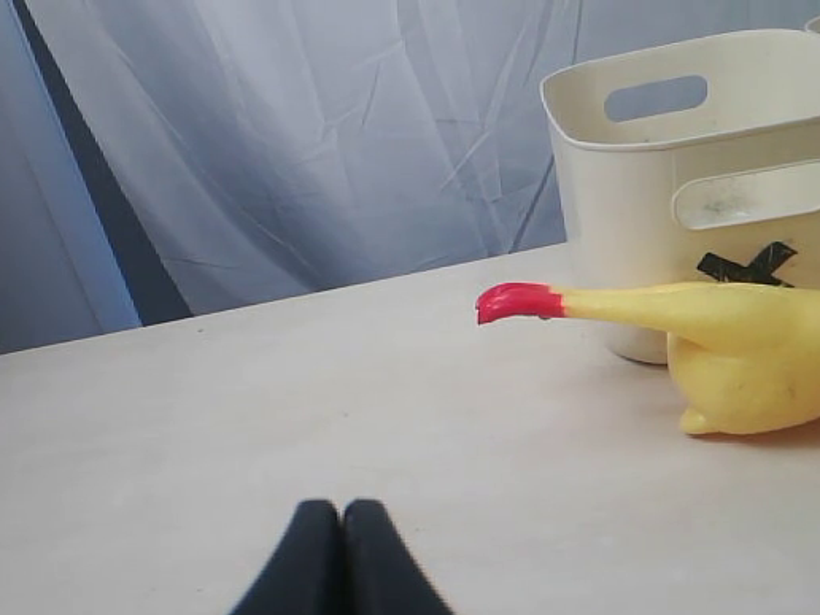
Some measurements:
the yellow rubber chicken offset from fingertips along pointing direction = 25.5 centimeters
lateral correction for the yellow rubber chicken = right
